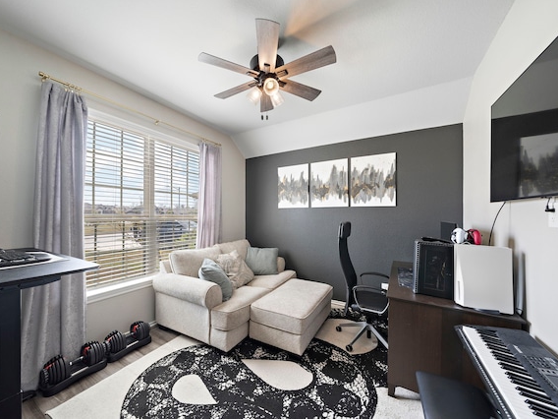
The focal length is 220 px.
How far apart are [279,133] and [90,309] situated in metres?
3.18

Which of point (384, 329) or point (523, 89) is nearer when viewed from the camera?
point (523, 89)

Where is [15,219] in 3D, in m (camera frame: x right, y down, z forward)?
(-2.05, 0.08, 1.60)

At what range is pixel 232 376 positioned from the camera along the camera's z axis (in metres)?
1.79

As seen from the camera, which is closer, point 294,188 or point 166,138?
point 166,138

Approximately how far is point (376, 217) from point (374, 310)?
1378 mm

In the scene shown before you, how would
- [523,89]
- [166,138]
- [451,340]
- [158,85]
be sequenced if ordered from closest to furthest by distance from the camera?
[523,89]
[451,340]
[158,85]
[166,138]

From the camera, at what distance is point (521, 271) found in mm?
1386

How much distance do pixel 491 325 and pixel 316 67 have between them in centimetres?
200

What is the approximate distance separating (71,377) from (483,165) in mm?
3782

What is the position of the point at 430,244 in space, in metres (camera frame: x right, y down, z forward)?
(1.10, 0.26, 1.66)

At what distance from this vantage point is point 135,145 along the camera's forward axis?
247 centimetres

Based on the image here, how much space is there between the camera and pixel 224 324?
2.00 metres

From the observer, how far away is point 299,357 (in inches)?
81.3

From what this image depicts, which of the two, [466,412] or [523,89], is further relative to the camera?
[523,89]

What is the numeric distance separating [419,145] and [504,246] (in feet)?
5.44

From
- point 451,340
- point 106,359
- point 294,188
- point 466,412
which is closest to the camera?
point 466,412

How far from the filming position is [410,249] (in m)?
2.92

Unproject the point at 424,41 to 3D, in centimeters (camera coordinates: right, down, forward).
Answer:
(116, -134, 181)

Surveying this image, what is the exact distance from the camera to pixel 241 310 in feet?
6.99

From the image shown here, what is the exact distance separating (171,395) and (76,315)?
1095 millimetres

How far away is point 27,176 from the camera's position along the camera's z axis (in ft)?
5.43

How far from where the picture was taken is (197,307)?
217 centimetres
